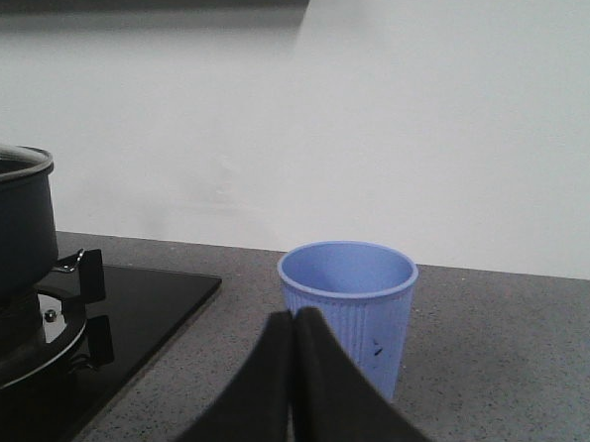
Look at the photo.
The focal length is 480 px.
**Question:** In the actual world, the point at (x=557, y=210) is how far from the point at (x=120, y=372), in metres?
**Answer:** 0.452 m

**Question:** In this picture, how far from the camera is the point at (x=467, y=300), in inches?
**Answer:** 18.7 in

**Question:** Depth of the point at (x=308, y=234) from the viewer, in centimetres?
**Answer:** 59.1 cm

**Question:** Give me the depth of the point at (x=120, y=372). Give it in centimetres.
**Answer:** 36.3 cm

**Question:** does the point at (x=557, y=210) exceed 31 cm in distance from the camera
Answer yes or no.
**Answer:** yes

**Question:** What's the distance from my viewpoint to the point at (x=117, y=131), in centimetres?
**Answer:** 60.6 cm

